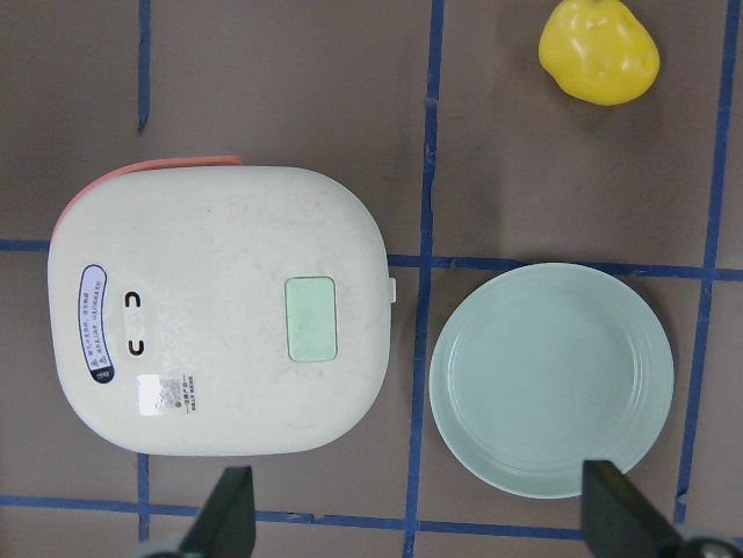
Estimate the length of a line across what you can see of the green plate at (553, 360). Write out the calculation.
Real span ≈ 20.0 cm
Edges: (440, 432), (661, 326)
Span in pixels = √((661 − 440)² + (432 − 326)²) = 245 px
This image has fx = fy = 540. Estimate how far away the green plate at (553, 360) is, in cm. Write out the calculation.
Distance = focal length × real span / span in pixels = 540 × 20.0 / 245 = 44.1 cm
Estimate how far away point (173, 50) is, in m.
0.451
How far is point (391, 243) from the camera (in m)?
0.459
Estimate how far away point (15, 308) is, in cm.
48.1
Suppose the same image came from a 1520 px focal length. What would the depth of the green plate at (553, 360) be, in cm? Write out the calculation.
Distance = focal length × real span / span in pixels = 1520 × 20.0 / 245 = 124.1 cm
